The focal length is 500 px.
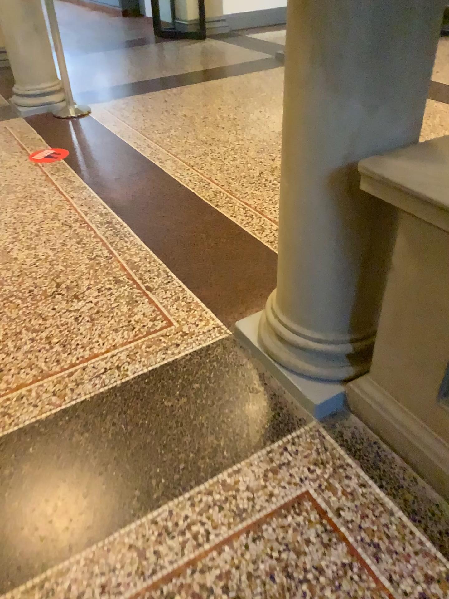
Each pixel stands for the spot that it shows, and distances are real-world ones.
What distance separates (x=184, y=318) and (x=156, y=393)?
0.43 meters

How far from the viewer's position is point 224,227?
2824mm

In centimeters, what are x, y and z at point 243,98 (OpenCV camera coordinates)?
(19, -189, 482)

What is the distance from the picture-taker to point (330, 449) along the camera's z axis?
1.61 m

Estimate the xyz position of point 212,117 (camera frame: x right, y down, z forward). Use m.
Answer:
(-0.10, -1.58, 4.45)

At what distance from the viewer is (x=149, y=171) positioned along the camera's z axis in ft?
11.6

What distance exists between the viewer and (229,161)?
11.8 feet

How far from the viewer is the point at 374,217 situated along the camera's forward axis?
4.80 feet

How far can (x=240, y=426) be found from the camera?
5.59 feet

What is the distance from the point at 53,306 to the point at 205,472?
3.72 feet

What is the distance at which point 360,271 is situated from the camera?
5.17ft

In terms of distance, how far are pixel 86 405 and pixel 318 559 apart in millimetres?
936

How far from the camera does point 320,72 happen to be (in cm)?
124

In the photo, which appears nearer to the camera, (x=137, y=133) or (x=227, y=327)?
(x=227, y=327)

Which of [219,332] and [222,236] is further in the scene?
[222,236]

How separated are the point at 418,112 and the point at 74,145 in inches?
129

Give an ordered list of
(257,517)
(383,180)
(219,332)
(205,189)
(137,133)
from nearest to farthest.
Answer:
(383,180), (257,517), (219,332), (205,189), (137,133)

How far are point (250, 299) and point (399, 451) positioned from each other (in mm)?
955

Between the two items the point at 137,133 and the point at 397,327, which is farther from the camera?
the point at 137,133

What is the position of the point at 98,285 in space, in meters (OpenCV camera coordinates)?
(-0.61, -0.04, 2.40)

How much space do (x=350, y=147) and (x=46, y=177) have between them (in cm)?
276

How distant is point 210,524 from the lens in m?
1.42

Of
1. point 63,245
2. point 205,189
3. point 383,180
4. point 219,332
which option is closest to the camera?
point 383,180
